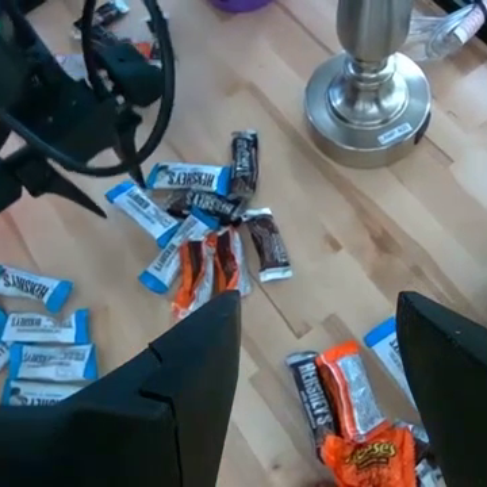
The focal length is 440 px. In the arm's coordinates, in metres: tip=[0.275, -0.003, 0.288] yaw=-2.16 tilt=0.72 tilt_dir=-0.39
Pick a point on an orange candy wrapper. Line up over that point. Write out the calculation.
Orange candy wrapper: at (369, 464)
Where the gripper would land: (358, 374)
Error right in the picture ≈ 0.006 m
Error up in the picture ≈ -0.069 m
Picture right, in the arm's axes = (cos(yaw), sin(yaw)) = (cos(-2.16), sin(-2.16)) = (-0.556, -0.831)
Picture up, in the arm's axes = (-sin(yaw), cos(yaw)) = (0.831, -0.556)
Move = error right × picture right + error up × picture up = 0.006 × (-0.556, -0.831) + (-0.069) × (0.831, -0.556) = (-0.061, 0.033) m
Goal = tip + move = (0.275, -0.003) + (-0.061, 0.033) = (0.214, 0.030) m
Length of the move = √((-0.061)² + 0.033²) = 0.069 m
Lined up already (within 0.02 m)? 0.069 ≥ 0.02, so no
